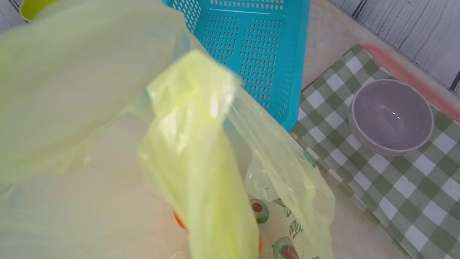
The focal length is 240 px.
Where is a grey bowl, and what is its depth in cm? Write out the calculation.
Pixel: (391, 117)
Edge pixels: (367, 147), (414, 89)
Size in the image = sqrt((414 - 367)**2 + (147 - 89)**2) = 75 px
True size ~ 11.8 cm
Depth = focal length * true size / size in the image = 240 * 11.8 / 75 = 37.8 cm
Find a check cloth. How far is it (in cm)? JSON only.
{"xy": [429, 208], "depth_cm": 35.4}
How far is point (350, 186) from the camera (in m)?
0.367
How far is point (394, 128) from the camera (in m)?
0.391
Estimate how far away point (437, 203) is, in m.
0.356
